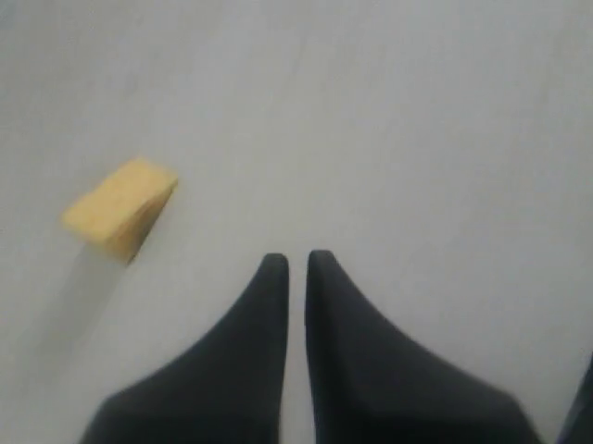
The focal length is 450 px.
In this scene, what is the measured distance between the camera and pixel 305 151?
0.311 m

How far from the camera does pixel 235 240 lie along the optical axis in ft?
1.009

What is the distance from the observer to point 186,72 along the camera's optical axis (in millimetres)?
328

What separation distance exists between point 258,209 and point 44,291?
15.7 centimetres

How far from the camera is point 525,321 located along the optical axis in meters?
0.281

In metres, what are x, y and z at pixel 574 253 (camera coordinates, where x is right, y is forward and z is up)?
(0.173, 0.284, -0.032)

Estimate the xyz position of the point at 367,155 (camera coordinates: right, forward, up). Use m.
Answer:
(0.049, 0.306, 0.031)

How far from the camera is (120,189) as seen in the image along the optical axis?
0.269 m

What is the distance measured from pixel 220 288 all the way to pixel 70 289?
4.06 inches

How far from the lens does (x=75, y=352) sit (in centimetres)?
30.7

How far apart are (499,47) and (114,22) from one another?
0.273 m

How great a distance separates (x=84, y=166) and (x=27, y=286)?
3.55 inches

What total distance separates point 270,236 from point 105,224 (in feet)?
0.334

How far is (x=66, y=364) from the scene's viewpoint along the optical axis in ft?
1.007

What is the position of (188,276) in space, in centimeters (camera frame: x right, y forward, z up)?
(-7.1, 30.7, -5.0)

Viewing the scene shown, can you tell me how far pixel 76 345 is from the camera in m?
0.308

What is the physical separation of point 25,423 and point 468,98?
36.3 centimetres

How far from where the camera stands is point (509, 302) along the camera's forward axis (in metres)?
0.284
